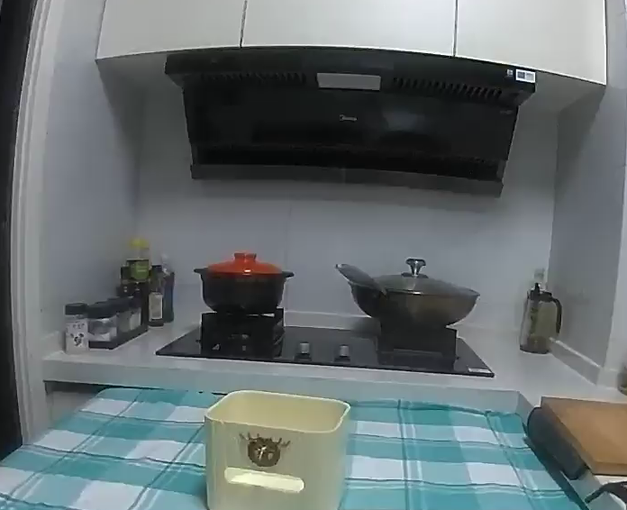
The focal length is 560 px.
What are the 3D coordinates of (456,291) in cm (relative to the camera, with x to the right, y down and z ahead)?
(32.9, 7.9, 125.5)

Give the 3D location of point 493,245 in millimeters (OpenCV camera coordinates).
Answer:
(525, -42, 1585)

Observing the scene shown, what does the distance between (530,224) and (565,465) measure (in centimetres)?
100.2

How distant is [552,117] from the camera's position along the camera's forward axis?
1558mm

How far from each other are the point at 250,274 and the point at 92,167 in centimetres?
51.2

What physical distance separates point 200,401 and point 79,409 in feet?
0.784

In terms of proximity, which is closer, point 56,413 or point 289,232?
point 56,413

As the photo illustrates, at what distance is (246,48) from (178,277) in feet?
2.420

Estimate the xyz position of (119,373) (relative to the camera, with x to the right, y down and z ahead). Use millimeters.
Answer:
(-409, 231, 1093)

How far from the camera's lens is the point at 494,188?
1512mm

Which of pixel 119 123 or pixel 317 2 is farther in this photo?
pixel 119 123

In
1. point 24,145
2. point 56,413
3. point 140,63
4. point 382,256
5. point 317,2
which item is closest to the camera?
point 24,145

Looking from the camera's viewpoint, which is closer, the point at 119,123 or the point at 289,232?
the point at 119,123

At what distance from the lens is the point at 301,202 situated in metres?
1.635

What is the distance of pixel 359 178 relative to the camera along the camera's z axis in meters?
1.618

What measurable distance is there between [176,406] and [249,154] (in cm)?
78.0

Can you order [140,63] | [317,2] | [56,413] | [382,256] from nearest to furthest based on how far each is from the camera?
[56,413]
[317,2]
[140,63]
[382,256]

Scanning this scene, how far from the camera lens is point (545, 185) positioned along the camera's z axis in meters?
1.566

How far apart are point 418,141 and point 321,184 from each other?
323 mm

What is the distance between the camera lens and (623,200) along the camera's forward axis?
1.078 metres

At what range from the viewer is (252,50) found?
126.7 cm

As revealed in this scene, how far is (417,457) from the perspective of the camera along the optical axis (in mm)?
804

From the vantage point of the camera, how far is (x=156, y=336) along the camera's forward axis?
140.6 cm
